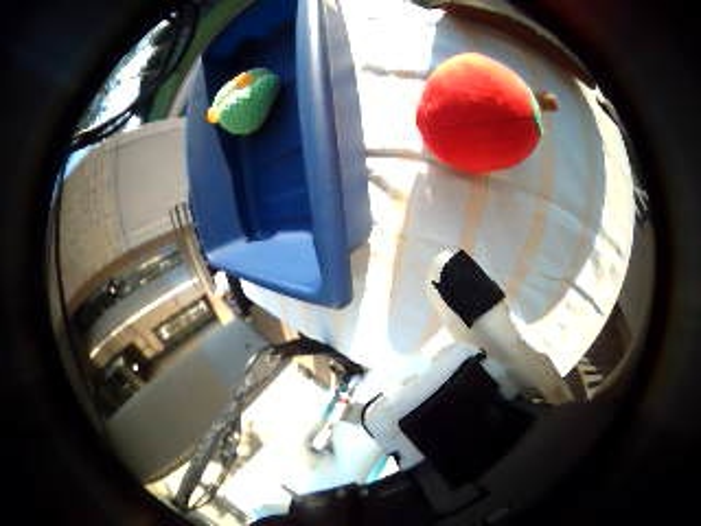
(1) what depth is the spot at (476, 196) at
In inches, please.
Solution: 4.3
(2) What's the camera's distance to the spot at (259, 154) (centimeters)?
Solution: 19.6
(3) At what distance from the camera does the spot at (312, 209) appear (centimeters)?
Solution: 7.2
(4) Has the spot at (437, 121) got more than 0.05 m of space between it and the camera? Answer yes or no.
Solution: Yes.
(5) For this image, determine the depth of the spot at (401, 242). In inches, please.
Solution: 6.2
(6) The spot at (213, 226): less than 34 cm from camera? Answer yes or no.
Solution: Yes.
